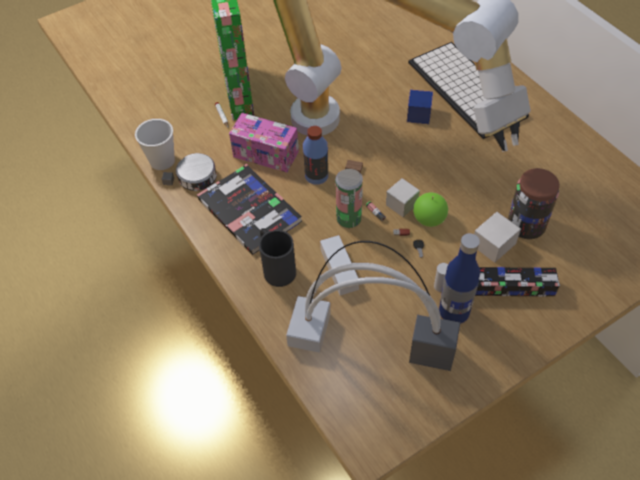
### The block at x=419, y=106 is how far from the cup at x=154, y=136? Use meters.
0.60

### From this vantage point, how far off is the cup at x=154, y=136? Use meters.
1.68

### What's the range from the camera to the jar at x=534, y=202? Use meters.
1.45

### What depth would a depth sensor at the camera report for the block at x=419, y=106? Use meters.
1.70

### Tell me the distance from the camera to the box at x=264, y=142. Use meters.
1.62

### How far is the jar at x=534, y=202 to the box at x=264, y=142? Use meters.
0.57

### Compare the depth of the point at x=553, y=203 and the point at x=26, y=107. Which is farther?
point at x=26, y=107

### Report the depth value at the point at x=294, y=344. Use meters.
1.40

